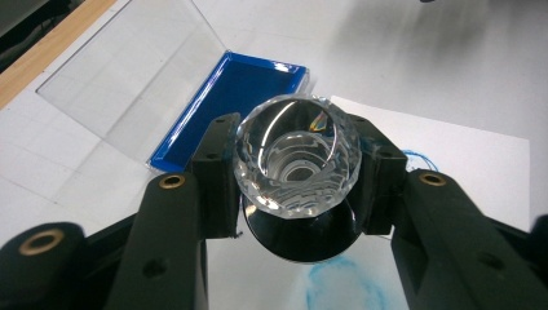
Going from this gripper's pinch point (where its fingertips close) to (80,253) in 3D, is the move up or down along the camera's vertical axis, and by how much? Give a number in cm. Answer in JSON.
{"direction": "down", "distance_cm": 2.5}

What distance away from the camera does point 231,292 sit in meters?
0.180

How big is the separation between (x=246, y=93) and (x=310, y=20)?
0.130 metres

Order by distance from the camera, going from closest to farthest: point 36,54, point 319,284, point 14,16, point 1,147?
point 319,284 < point 1,147 < point 36,54 < point 14,16

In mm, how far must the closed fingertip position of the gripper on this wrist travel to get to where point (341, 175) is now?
32

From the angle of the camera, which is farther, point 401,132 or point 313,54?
point 313,54

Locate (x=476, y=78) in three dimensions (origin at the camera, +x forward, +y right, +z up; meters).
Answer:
(0.237, 0.172, 0.066)

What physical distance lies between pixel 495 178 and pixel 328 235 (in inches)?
6.45

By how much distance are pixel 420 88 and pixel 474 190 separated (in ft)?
0.314

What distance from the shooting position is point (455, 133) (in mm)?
213

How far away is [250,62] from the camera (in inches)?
10.41

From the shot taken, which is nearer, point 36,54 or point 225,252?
point 225,252

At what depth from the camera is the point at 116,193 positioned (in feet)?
0.756

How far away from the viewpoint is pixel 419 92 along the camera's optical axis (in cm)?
23.7

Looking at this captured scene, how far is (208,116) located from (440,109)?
190 mm

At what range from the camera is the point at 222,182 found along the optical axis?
0.263ft

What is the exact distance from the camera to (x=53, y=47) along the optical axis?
1.266ft

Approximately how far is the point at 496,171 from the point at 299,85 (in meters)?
0.160

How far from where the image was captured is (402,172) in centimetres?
7.9

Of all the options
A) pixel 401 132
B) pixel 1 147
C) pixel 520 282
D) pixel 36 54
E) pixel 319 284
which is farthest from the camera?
pixel 36 54

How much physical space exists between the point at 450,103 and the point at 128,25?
0.259 m

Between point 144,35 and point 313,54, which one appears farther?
point 313,54

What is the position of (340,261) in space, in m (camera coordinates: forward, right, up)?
(0.180, 0.042, -0.068)

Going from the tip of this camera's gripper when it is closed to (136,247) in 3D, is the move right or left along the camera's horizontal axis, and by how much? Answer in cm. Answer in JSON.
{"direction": "left", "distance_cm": 3.2}

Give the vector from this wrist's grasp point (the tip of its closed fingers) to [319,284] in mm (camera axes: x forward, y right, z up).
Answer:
(67, 24, -86)

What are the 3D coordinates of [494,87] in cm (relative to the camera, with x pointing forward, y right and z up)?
(23.0, 18.2, 5.7)

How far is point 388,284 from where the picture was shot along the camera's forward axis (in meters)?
0.169
